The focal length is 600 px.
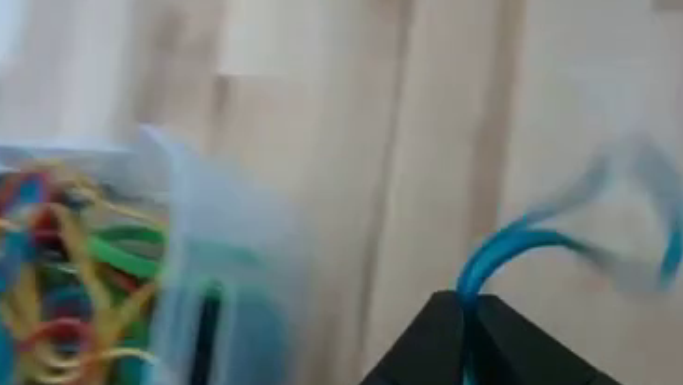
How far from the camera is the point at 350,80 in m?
0.243

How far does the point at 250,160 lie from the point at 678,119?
0.163m

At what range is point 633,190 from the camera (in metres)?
0.187

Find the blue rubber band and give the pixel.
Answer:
[603, 238]

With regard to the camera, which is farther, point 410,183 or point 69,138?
point 69,138

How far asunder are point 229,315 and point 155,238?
0.156ft

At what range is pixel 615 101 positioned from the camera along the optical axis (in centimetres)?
19.5

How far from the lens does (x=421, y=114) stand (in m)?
0.226

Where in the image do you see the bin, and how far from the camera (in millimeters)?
[54, 322], 213 millimeters

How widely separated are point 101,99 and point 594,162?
0.745 ft

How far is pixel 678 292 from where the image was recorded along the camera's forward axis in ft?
0.577

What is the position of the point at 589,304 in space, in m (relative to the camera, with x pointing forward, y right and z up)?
(0.187, 0.081, -0.036)

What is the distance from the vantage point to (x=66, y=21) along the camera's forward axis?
322 millimetres

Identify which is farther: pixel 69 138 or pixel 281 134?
pixel 69 138

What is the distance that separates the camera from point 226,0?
0.279 meters

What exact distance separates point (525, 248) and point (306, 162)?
94mm

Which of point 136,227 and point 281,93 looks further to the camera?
point 281,93

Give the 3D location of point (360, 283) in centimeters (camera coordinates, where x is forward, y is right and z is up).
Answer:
(22.5, 0.7, -3.4)

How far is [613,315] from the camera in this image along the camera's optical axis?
18.3 cm
